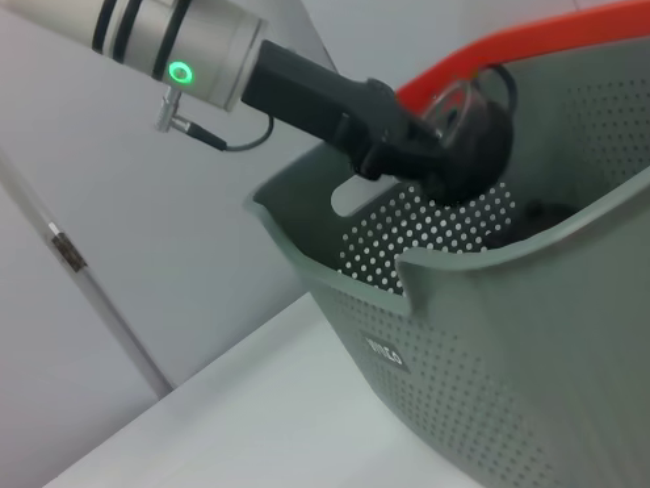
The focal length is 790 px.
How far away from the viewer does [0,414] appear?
0.811 metres

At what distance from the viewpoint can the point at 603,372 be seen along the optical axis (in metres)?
0.321

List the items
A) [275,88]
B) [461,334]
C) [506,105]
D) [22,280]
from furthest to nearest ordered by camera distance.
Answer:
[22,280]
[506,105]
[275,88]
[461,334]

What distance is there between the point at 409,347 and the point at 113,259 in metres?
0.482

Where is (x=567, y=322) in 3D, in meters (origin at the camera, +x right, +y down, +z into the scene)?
(0.094, 0.031, 0.311)

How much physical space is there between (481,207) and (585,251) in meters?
0.393

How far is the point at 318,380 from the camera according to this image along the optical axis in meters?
0.702

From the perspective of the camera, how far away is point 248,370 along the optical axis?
0.794 meters

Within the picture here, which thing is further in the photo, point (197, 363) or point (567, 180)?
point (197, 363)

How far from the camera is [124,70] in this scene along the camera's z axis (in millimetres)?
806

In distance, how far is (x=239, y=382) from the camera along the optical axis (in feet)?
2.570

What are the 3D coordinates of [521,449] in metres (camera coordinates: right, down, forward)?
(0.094, 0.098, 0.383)

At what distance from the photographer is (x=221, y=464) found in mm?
664

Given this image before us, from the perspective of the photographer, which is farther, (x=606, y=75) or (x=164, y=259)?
(x=164, y=259)

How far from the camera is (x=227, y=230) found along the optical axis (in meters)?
0.878

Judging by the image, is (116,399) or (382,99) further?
(116,399)

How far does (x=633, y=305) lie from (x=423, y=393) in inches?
6.71

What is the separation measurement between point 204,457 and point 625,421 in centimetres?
44.1

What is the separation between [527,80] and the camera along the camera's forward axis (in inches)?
24.44

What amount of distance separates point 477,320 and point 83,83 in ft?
1.912

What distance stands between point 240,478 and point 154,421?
0.670 feet

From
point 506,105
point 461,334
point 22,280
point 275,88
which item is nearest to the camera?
point 461,334

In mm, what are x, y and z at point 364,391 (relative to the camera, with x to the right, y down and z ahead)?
(32, 121, 650)
